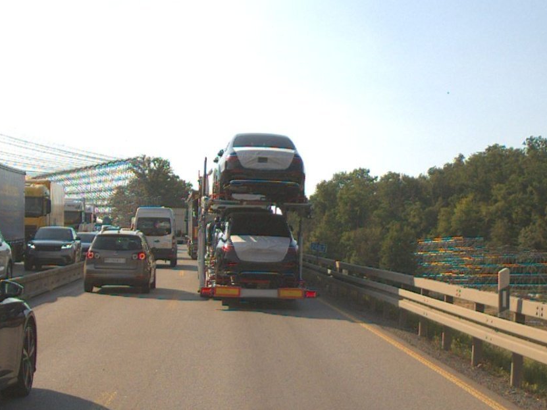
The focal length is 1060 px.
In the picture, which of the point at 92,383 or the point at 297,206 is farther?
the point at 297,206

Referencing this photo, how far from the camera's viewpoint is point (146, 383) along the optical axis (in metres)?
11.1

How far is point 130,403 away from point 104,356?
12.5 feet

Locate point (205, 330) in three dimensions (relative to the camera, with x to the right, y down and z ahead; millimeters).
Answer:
(-1096, 1930, 17074)

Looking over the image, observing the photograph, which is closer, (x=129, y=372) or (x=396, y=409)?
(x=396, y=409)

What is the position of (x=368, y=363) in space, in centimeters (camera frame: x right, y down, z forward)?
(117, 186, 1307)

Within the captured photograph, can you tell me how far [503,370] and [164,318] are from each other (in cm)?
750

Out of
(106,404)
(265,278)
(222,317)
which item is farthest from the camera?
(265,278)

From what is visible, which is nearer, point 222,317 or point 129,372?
point 129,372

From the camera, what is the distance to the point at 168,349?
14.2 m

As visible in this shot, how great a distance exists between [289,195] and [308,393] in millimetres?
16307

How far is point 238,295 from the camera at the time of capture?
22496 millimetres

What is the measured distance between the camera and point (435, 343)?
16491mm

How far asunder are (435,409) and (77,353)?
18.6ft

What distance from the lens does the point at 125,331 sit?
651 inches

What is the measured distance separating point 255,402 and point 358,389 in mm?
1522

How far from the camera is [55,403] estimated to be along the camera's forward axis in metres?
9.55

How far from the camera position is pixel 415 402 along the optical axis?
9.92 m

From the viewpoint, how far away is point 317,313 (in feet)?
70.9

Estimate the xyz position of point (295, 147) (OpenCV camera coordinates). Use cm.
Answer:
(46, -119, 2302)

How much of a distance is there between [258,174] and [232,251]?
168cm

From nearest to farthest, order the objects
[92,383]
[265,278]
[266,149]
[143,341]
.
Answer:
[92,383], [143,341], [266,149], [265,278]

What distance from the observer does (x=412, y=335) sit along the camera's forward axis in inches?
692
